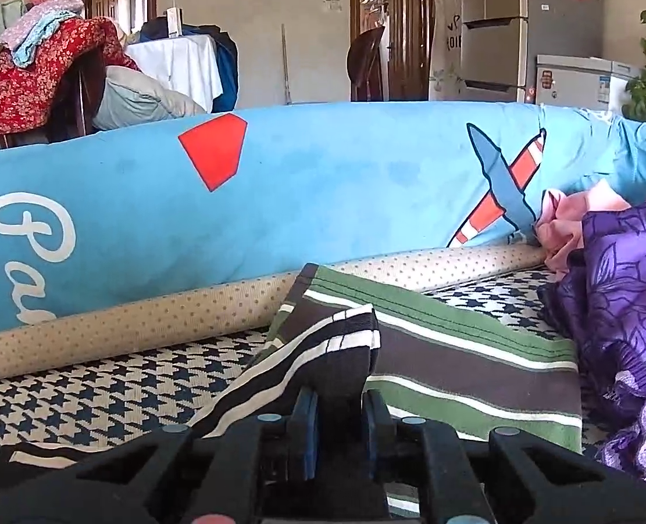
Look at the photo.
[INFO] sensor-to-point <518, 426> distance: 20.2 centimeters
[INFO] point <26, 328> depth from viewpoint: 29.0 centimeters
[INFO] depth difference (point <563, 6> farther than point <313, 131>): 125.2 centimeters
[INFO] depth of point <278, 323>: 26.5 centimeters
